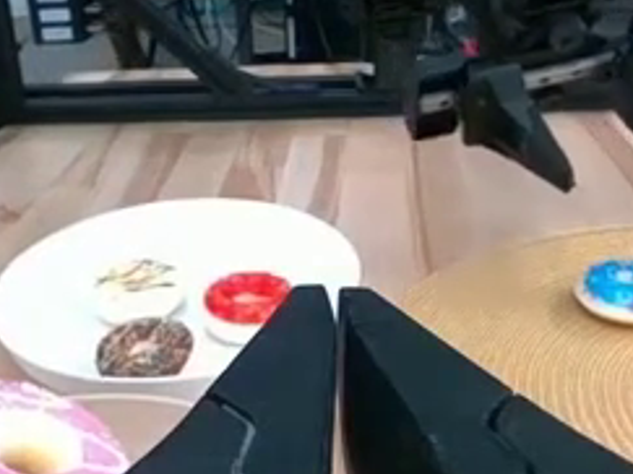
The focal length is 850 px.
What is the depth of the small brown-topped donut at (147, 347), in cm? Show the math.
Real size ~ 4.5 cm
Edge pixels: (97, 347), (191, 347)
Size in the image = 191 - 97 = 94 px
Depth = focal length * real size / size in the image = 850 * 4.5 / 94 = 40.7 cm
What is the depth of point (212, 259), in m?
0.481
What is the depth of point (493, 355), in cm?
40.1
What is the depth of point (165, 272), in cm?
46.0
